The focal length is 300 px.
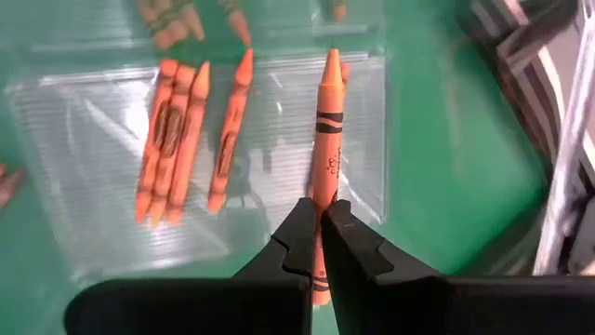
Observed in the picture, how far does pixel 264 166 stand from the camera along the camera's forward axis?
0.186 m

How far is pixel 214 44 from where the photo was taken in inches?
6.40

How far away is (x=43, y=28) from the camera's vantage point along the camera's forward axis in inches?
5.72

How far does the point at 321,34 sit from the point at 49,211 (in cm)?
18.3

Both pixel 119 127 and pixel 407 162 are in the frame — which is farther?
pixel 407 162

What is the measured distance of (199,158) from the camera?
0.576 ft

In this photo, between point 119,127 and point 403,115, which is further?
point 403,115

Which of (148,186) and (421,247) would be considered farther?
(421,247)

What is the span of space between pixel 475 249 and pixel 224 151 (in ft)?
0.702

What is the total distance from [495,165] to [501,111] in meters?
0.040

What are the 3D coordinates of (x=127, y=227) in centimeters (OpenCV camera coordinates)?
(-9.9, 3.7, 17.9)

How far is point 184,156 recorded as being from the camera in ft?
0.546

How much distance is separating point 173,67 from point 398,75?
132 millimetres

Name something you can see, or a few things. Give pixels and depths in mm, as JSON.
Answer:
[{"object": "orange crayon", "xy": [324, 140], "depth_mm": 95}]

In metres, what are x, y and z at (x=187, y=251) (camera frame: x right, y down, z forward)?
(-0.068, 0.055, 0.191)

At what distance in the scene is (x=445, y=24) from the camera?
0.609 ft

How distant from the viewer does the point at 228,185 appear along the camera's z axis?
18.4 cm

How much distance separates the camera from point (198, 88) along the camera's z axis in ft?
0.520
